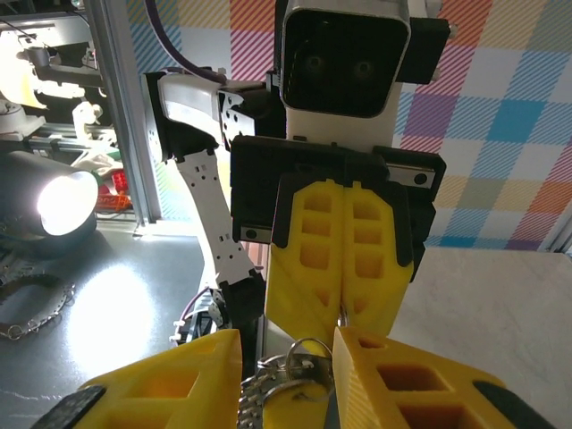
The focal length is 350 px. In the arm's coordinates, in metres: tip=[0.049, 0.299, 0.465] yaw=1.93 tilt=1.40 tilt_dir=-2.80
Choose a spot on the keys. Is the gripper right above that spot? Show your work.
Keys: pixel (294, 407)
Going straight down, the gripper lands at: (278, 407)
Gap right in the picture ≈ 0.005 m
Gap up in the picture ≈ 0.001 m
Picture right, in the arm's axes = (cos(yaw), sin(yaw)) = (cos(1.93), sin(1.93)) = (-0.352, 0.936)
Picture up, in the arm's axes = (-sin(yaw), cos(yaw)) = (-0.936, -0.352)
Move = gap right * picture right + gap up * picture up = 0.005 * (-0.352, 0.936) + 0.001 * (-0.936, -0.352) = (-0.003, 0.004) m
Goal = tip + move = (0.049, 0.299) + (-0.003, 0.004) = (0.046, 0.303) m
Length of the move = sqrt((-0.003)^2 + 0.004^2) = 0.005 m
Lined up (within 0.02 m)? 0.005 < 0.02, so yes
